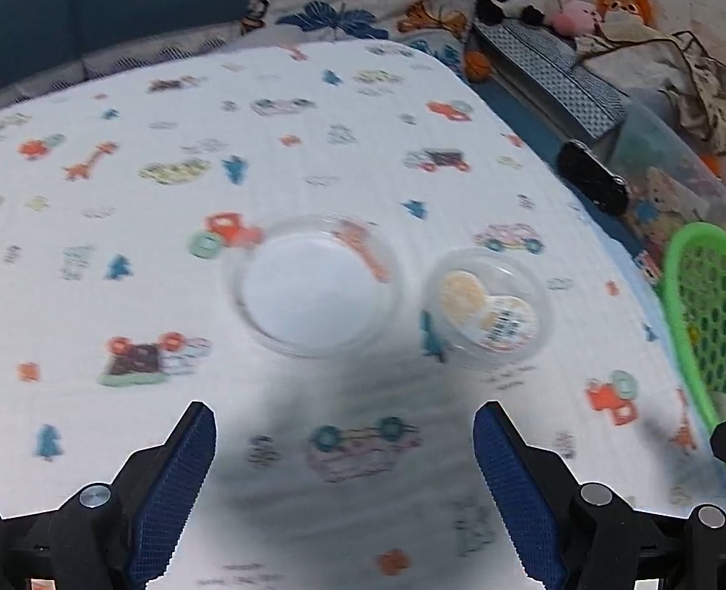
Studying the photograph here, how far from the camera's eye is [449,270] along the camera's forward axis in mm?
265

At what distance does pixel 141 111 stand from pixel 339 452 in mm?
321

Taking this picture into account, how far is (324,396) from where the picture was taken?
208 mm

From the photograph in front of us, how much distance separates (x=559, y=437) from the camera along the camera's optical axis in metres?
0.210

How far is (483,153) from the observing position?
1.133 ft

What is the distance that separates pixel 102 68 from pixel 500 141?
104.1 cm

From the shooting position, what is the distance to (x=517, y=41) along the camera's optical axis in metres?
0.997

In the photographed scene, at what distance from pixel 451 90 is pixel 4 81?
112.3cm

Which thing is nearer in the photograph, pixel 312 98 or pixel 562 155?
pixel 312 98

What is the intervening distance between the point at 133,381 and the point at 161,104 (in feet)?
0.847

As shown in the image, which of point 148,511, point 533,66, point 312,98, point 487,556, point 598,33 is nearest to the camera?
point 148,511

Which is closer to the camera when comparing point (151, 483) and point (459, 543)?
point (151, 483)

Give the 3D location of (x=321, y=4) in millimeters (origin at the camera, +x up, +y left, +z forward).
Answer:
(681, 88, 867)

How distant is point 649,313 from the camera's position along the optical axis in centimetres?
27.1

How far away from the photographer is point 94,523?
0.199ft

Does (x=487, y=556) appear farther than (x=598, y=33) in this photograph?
No

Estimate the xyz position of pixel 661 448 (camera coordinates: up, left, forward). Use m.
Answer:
(-0.093, -0.183, 0.211)

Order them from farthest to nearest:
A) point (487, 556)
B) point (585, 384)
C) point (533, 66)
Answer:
point (533, 66), point (585, 384), point (487, 556)

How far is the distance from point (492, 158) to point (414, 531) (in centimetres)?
28.7

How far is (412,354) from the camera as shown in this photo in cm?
22.8

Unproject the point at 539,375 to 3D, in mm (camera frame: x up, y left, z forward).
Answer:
(-45, -99, 231)

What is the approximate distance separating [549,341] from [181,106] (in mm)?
338

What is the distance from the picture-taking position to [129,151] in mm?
291
